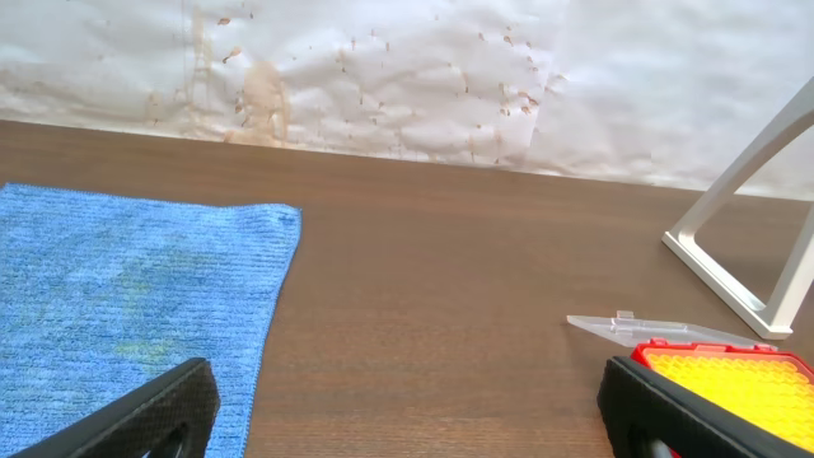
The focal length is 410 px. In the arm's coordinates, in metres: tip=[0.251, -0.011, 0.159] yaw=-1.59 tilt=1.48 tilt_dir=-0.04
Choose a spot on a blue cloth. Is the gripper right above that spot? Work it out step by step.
Blue cloth: at (143, 279)
Going straight down, the gripper lands: below the image
Gap right in the image ≈ -0.199 m
Gap up in the image ≈ 0.186 m
Image right, in the arm's axes = (cos(yaw), sin(yaw)) = (cos(-1.59), sin(-1.59)) = (-0.019, -1.000)
Image up, in the arm's axes = (-sin(yaw), cos(yaw)) = (1.000, -0.019)
Move = gap right × image right + gap up × image up = -0.199 × (-0.019, -1.000) + 0.186 × (1.000, -0.019) = (0.190, 0.195) m
Goal = tip + move = (0.251, -0.011) + (0.190, 0.195) = (0.441, 0.184) m
Distance to move = √(0.190² + 0.195²) = 0.272 m
Lined up (within 0.02 m)? 0.272 ≥ 0.02, so no
